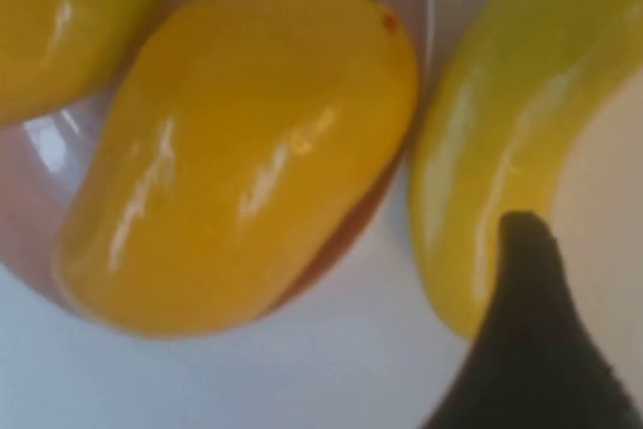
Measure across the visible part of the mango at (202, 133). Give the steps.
Physical span ≈ 6.9 cm
Edges: (129, 75), (328, 235)
Apparent span = √((328 - 129)² + (235 - 75)²) = 255 px
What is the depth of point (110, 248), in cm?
21.5
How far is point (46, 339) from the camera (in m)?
0.321
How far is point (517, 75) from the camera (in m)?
0.199
